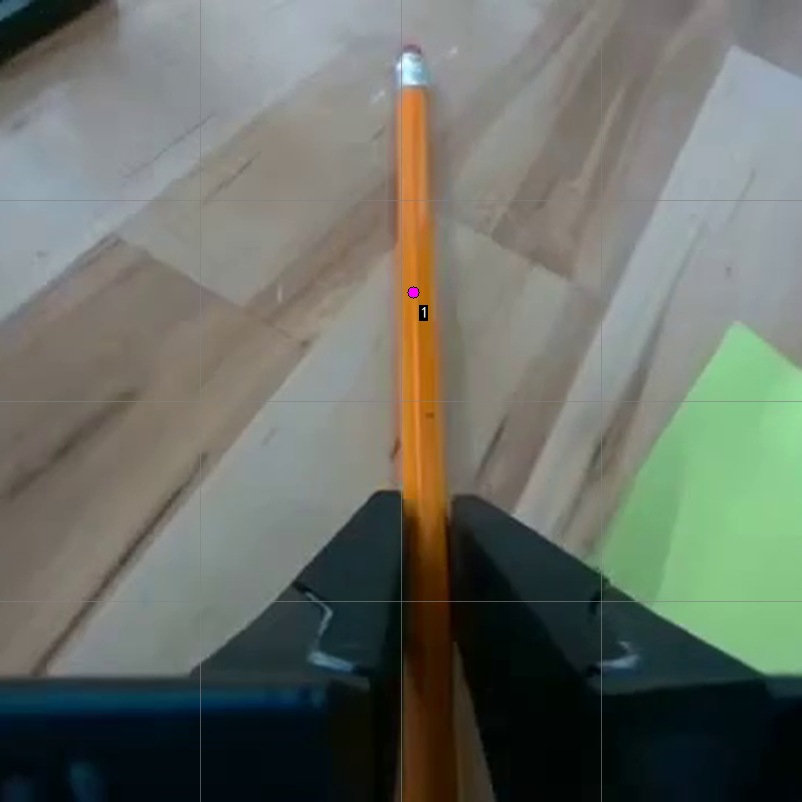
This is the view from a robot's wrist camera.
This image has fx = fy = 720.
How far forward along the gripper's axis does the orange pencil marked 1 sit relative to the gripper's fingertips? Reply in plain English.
About 1.3 cm.
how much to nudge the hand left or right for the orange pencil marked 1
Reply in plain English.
That's 0.4 cm left.
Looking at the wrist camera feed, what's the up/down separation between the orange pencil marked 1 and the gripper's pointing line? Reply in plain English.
3.4 cm up.
